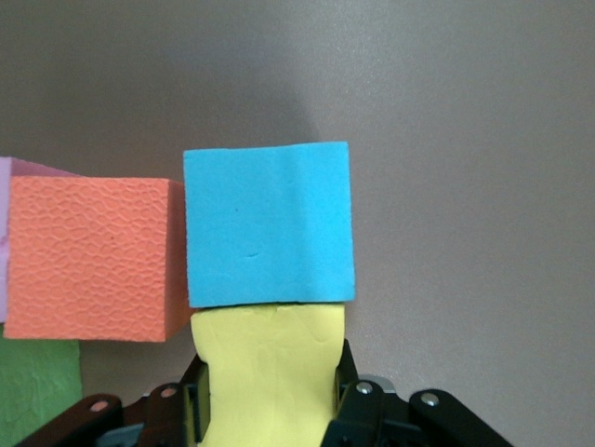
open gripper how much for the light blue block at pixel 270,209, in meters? The breadth of the light blue block at pixel 270,209 is about 0.060 meters.
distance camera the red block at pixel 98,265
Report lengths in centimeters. The distance between the lens and the red block at pixel 98,265 is 13.0 centimeters.
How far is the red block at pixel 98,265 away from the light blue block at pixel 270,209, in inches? Measured in 3D, the distance from the red block at pixel 98,265 to the light blue block at pixel 270,209 is 2.6 inches.
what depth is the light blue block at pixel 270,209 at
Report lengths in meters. From the lens, the light blue block at pixel 270,209 is about 0.132 meters away.
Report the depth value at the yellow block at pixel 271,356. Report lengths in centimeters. The distance from the camera to the yellow block at pixel 271,356 is 13.0 centimeters.
